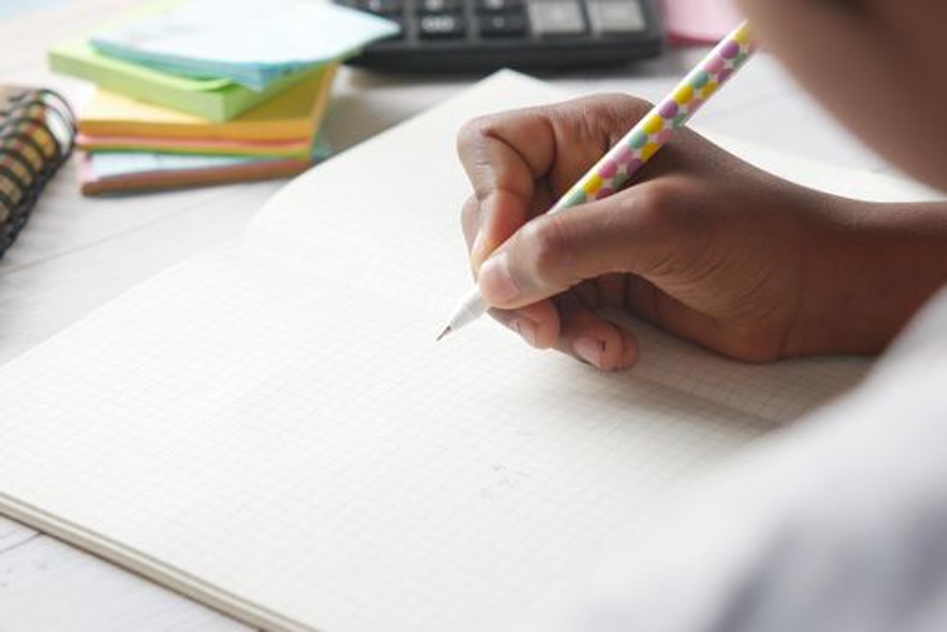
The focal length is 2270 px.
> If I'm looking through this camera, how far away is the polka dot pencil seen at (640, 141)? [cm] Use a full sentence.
Seen from the camera, the polka dot pencil seen at (640, 141) lies at a depth of 60.4cm.
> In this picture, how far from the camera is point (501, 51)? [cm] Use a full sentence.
Relative to the camera, point (501, 51) sits at a depth of 79.5cm.
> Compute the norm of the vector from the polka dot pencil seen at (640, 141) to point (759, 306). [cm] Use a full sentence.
Measured point to point, the polka dot pencil seen at (640, 141) and point (759, 306) are 5.4cm apart.
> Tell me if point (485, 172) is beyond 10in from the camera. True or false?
true
